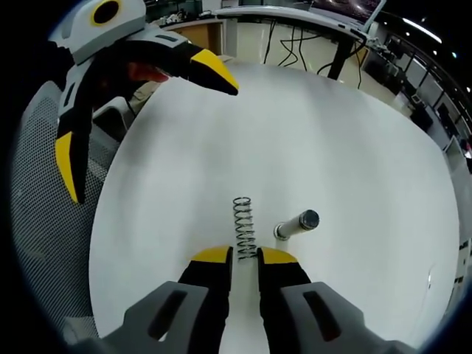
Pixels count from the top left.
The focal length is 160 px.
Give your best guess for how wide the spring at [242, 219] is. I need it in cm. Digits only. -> 1.6
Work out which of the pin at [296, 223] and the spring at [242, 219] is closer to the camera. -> pin
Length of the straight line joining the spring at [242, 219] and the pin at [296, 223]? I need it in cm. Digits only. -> 5.9
